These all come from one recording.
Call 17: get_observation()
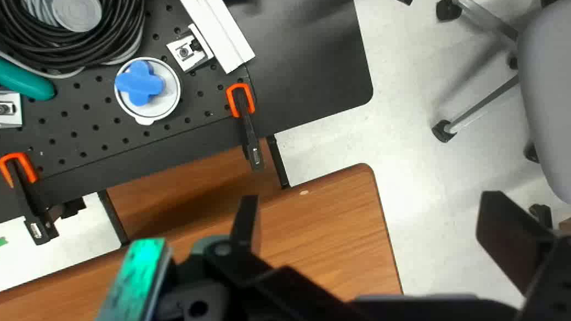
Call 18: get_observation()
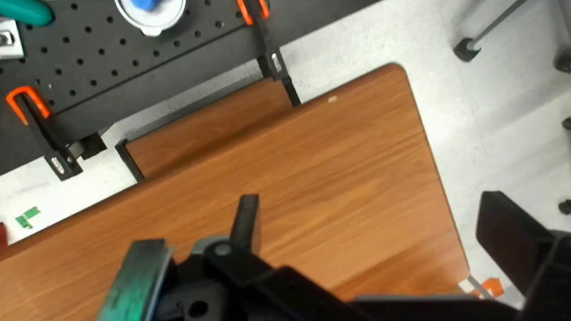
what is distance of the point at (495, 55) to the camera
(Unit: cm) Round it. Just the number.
127
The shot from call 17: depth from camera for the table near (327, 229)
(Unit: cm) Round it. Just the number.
52
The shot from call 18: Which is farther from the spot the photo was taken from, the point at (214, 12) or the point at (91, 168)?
point at (91, 168)
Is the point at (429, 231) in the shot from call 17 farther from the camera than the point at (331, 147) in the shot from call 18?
yes
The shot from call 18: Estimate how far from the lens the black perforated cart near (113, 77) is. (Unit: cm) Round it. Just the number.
46
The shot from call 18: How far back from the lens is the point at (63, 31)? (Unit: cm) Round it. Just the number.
44
